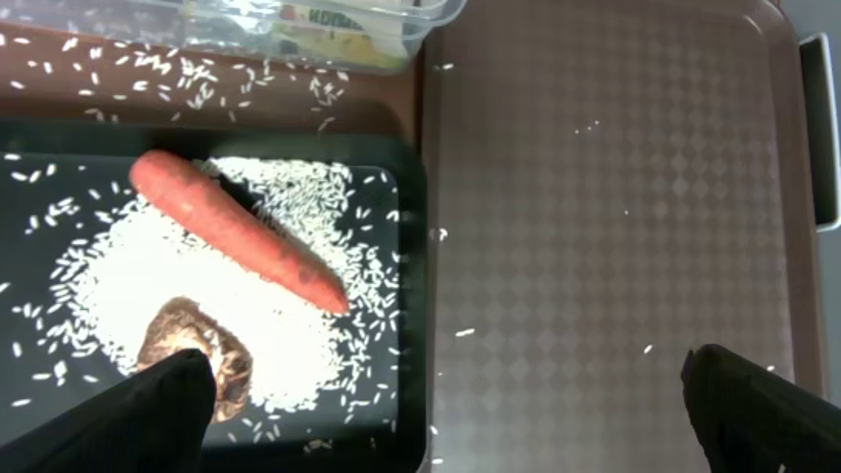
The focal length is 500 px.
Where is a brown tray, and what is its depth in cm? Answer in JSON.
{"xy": [617, 128], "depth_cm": 35.5}
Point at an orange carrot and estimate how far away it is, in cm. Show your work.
Pixel: (179, 189)
Edges: (139, 159), (343, 312)
Apparent size = √((343 − 139)² + (312 − 159)²) = 255 px
Real size ≈ 13.2 cm
Distance from the camera = focal length × real size / apparent size = 500 × 13.2 / 255 = 25.9 cm
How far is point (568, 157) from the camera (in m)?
0.342
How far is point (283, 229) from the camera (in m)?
0.288
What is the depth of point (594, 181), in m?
0.344
